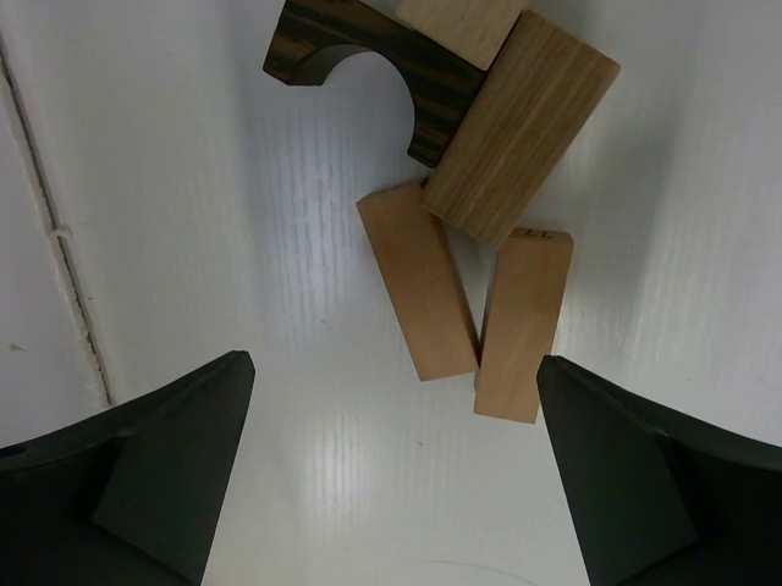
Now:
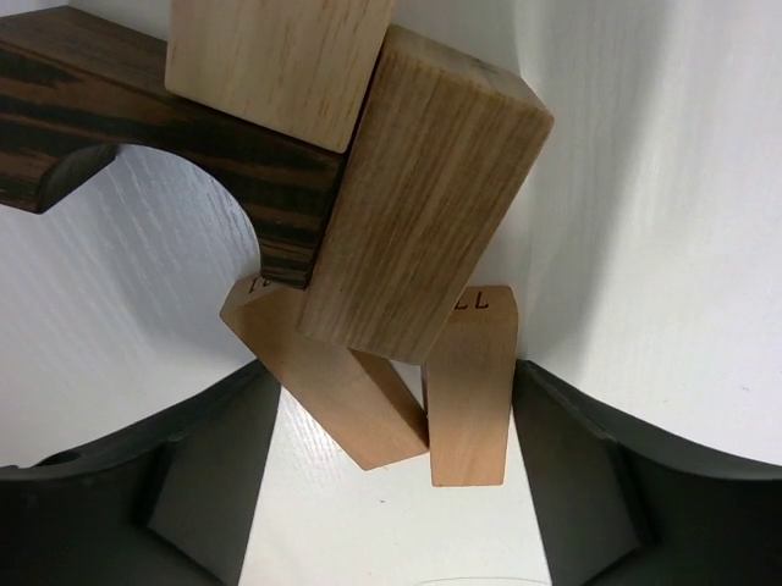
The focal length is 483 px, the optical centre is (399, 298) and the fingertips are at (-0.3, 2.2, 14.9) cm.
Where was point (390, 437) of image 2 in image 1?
[451, 347]
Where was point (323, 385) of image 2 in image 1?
[412, 279]
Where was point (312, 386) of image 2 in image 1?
[403, 278]
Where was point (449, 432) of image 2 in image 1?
[499, 351]
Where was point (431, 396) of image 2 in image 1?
[493, 308]
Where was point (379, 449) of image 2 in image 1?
[438, 358]
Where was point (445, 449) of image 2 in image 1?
[493, 369]
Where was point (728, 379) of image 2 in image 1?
[743, 365]
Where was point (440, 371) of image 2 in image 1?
[504, 281]
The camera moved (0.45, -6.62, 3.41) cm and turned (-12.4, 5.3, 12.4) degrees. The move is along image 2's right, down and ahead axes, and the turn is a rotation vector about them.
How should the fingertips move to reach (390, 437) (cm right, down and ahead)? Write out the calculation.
In image 1: (451, 347)
Lens distortion: small
Corrected for the turn = (451, 347) rotated by (12.4, -5.3, -12.4) degrees = (404, 235)
Shift in y = 235 − 437 = -202 px
Pixels from centre = 235 − 298 = -63 px
Depth = (focal length × move down − pixels from centre × move ahead) / shift = (483 × (-6.62) − (-63) × 3.41) / (-202) = (-3197.46 − (-214.83)) / (-202) = -2982.63 / (-202) = 14.8 cm
Right of the camera = (x − centre x) × depth / focal length = (390 − 399) × 14.8 / 483 = -0.3 cm
Down from the camera = (y − centre y) × depth / focal length = (437 − 298) × 14.8 / 483 = 4.3 cm
Offset = (right, down, depth) − fingertips = (-0.3, 4.3, 14.8) − (-0.3, 2.2, 14.9) = (0.0, 2.1, -0.1) cm
Between the fingers? maybe
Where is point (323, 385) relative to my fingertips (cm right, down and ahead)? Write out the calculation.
In image 1: (412, 279)
Lens distortion: small
Corrected for the turn = (412, 279) rotated by (12.4, -5.3, -12.4) degrees = (351, 175)
Shift in y = 175 − 385 = -210 px
Pixels from centre = 175 − 298 = -123 px
Depth = (focal length × move down − pixels from centre × move ahead) / shift = (483 × (-6.62) − (-123) × 3.41) / (-210) = (-3197.46 − (-419.43)) / (-210) = -2778.03 / (-210) = 13.2 cm
Right of the camera = (x − centre x) × depth / focal length = (323 − 399) × 13.2 / 483 = -2.1 cm
Down from the camera = (y − centre y) × depth / focal length = (385 − 298) × 13.2 / 483 = 2.4 cm
Offset = (right, down, depth) − fingertips = (-2.1, 2.4, 13.2) − (-0.3, 2.2, 14.9) = (-1.8, 0.2, -1.7) cm
Between the fingers? maybe
